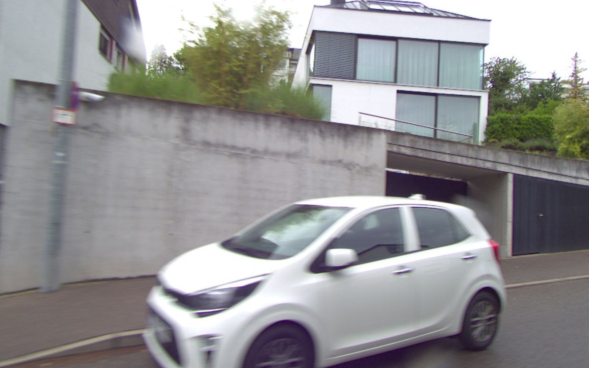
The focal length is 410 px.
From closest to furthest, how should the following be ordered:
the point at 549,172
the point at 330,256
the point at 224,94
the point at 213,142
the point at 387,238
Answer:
the point at 330,256 < the point at 387,238 < the point at 213,142 < the point at 224,94 < the point at 549,172

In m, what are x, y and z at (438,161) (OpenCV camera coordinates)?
(3.57, -0.54, 10.51)

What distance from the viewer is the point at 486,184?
12.7 metres

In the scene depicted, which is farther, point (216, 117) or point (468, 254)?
point (216, 117)

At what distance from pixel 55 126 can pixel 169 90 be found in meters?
2.61

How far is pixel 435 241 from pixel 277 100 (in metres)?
5.57

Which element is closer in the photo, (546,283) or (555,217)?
(546,283)

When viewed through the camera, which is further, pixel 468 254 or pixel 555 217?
pixel 555 217

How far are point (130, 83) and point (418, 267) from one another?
6037mm

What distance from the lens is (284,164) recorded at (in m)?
7.98

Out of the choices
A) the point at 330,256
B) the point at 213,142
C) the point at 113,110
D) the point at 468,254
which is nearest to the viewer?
the point at 330,256

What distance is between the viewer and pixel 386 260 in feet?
11.9

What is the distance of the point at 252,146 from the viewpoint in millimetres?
7625

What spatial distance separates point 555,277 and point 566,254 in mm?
4707

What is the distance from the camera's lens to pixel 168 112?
6.72 m

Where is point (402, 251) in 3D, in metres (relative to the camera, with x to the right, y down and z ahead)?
(0.97, 0.59, 3.79)

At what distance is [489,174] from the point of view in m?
12.5

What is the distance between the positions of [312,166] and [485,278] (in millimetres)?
4539

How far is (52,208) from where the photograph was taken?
5403mm

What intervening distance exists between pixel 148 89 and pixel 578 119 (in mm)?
18077

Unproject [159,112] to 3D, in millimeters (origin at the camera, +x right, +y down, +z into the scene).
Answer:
(-2201, -1115, 6645)

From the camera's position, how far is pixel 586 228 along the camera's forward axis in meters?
13.8

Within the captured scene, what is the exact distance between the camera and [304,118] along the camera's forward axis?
9214 mm
